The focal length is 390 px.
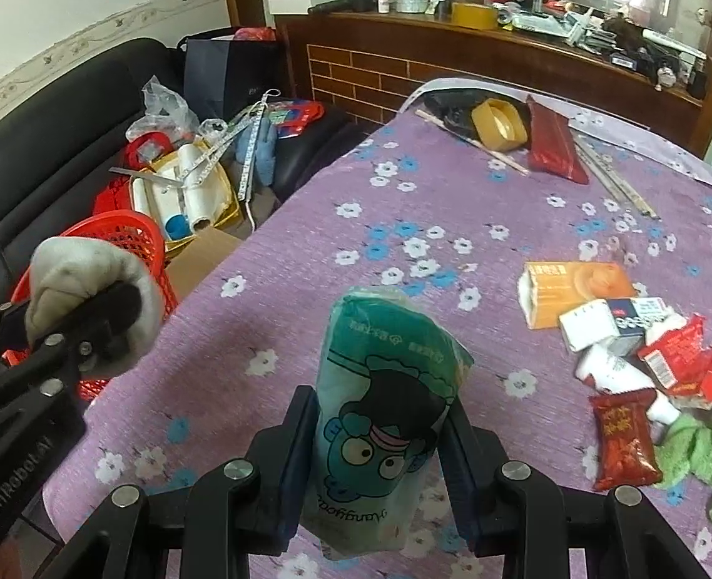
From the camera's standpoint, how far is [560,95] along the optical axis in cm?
66.7

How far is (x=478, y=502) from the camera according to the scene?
67mm

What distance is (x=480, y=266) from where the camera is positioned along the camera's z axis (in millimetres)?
326

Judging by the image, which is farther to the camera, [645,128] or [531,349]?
[645,128]

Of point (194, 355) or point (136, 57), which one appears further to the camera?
point (136, 57)

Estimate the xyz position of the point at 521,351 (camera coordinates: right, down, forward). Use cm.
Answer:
(12.6, 4.7, 27.2)

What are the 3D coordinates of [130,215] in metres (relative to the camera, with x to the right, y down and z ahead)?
(-0.244, -0.081, 0.358)

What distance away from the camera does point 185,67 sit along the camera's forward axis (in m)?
0.960

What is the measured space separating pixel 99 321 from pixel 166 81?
121.1 centimetres

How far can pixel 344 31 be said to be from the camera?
0.892 m

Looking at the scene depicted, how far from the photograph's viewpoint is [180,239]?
2.544 ft

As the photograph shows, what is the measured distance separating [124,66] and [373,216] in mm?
1125

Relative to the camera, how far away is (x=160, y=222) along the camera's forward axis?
80.3 cm

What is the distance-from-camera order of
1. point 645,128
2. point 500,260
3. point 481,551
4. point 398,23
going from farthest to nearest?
point 398,23, point 645,128, point 500,260, point 481,551

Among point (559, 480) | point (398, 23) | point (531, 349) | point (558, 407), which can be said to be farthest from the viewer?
point (398, 23)

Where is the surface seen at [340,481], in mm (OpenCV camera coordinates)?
(-5, 51, 93)

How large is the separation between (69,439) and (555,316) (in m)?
0.311

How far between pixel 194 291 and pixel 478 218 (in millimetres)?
286

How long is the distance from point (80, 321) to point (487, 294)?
0.287m

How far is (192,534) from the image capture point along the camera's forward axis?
0.179ft

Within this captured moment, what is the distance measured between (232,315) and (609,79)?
0.817 metres

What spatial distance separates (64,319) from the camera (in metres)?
0.114
